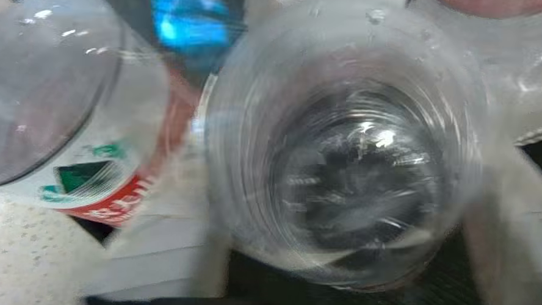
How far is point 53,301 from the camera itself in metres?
0.226

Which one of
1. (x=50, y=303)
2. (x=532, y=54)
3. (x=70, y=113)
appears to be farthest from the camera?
(x=50, y=303)

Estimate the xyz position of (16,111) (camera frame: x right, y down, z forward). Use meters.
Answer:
(-0.065, -0.011, 0.106)

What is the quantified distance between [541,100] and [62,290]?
26.5cm

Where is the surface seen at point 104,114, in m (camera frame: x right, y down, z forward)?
(-0.045, -0.010, 0.111)

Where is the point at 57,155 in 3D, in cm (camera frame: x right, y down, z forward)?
(-5.5, 0.1, 10.8)

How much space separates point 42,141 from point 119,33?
3.6 cm

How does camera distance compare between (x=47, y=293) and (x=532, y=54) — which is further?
(x=47, y=293)

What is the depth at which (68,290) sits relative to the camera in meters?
0.226

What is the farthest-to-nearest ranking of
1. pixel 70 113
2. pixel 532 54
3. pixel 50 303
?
pixel 50 303
pixel 532 54
pixel 70 113

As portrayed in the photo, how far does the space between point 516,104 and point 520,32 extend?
0.130 ft

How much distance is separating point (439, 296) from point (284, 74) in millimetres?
129

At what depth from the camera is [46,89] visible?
0.353 ft

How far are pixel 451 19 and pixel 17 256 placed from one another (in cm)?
26.1

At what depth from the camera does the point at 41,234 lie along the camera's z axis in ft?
0.798

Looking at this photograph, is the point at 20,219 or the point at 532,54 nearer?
the point at 532,54

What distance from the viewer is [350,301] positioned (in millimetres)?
184

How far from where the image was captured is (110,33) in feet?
0.371

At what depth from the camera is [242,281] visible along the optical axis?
0.666 feet

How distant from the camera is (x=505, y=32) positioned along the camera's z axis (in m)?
0.153

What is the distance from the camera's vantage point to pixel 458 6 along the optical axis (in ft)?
0.480
